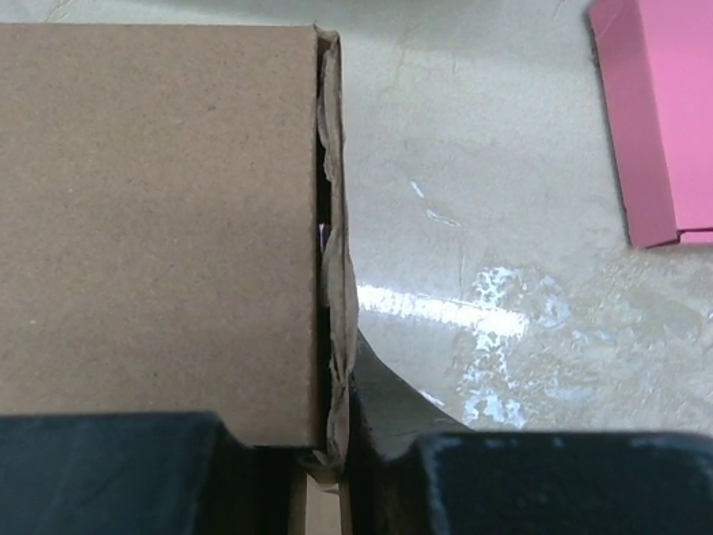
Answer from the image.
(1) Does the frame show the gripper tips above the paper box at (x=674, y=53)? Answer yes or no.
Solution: No.
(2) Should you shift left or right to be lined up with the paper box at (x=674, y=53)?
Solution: right
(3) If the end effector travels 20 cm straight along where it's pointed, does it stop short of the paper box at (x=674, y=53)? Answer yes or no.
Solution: No.
